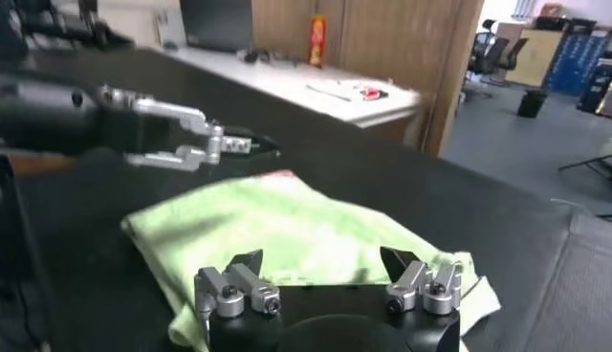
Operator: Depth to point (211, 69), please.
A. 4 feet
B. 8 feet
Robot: A. 4 feet
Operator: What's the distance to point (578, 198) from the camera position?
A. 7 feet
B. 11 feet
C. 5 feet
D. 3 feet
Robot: A. 7 feet
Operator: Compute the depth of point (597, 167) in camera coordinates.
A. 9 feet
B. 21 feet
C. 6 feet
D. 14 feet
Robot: A. 9 feet
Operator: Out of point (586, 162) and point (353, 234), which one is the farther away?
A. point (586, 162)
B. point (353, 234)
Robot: A. point (586, 162)
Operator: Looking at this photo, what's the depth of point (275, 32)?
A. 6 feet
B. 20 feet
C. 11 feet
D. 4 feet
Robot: A. 6 feet
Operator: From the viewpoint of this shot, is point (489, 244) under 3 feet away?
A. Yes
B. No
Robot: A. Yes
